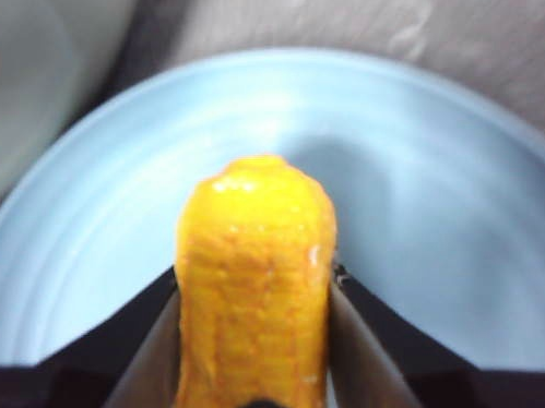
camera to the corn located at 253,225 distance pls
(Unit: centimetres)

10.3 centimetres.

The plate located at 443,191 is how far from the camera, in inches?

5.7 inches.

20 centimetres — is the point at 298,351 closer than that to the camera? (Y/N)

Y.

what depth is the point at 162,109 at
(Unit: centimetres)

15.9 centimetres.

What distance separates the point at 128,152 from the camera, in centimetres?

16.5 centimetres.

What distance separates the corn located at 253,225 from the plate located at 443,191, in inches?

2.7 inches.

